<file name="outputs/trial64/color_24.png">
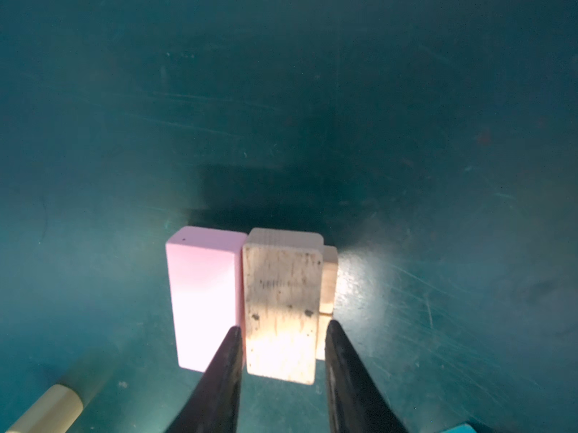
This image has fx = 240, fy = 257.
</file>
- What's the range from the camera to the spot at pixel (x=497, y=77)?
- 0.084 m
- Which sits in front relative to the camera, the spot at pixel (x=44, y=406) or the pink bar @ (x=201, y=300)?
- The pink bar @ (x=201, y=300)
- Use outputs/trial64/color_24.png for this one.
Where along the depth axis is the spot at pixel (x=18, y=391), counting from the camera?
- 0.193 m
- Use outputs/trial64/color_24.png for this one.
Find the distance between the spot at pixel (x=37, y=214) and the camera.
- 0.130 m
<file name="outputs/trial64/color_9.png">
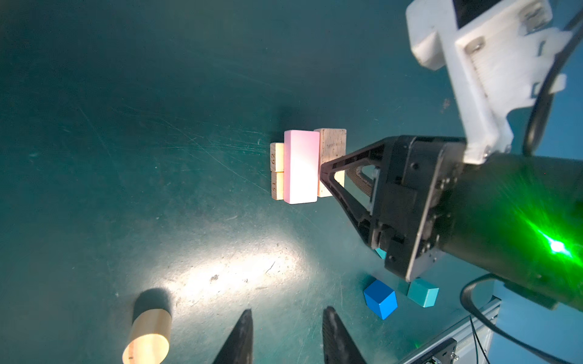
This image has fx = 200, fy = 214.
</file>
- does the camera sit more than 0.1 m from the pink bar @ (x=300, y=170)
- Yes
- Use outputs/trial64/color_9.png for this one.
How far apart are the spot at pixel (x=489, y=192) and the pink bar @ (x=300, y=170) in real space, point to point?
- 0.122 m
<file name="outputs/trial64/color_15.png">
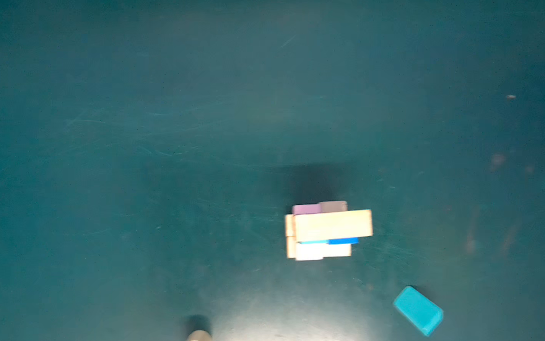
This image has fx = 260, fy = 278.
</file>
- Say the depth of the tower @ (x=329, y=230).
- 0.249 m
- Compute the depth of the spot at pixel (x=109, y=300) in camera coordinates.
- 0.293 m
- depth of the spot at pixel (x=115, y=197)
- 0.313 m
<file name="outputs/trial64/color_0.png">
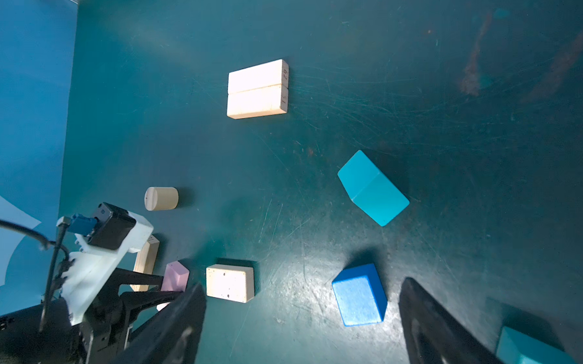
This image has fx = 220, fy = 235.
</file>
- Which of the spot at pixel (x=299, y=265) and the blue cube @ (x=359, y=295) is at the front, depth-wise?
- The blue cube @ (x=359, y=295)
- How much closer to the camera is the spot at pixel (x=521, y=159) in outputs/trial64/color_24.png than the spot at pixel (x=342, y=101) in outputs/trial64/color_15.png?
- 0.260 m
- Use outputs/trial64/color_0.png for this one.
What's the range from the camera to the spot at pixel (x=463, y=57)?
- 0.156 m
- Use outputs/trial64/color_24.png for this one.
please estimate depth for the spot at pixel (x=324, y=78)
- 0.090 m
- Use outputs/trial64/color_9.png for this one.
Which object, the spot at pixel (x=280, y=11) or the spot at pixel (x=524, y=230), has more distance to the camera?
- The spot at pixel (x=280, y=11)
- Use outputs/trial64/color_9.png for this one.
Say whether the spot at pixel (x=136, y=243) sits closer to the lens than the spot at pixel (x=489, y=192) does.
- No
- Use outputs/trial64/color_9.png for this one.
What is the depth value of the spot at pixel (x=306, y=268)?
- 0.244 m
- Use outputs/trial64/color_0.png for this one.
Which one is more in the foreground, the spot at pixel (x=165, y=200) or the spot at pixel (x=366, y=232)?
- The spot at pixel (x=366, y=232)
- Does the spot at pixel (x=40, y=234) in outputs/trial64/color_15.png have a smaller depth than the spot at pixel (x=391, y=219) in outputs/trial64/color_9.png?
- No
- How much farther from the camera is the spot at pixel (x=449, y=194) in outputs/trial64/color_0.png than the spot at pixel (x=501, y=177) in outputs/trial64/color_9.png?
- 0.070 m
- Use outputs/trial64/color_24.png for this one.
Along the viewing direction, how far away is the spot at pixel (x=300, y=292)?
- 0.088 m
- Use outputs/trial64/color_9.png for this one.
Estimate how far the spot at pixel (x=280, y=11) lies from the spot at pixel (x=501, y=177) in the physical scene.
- 0.194 m
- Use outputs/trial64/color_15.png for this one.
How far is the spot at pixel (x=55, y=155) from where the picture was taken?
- 0.317 m
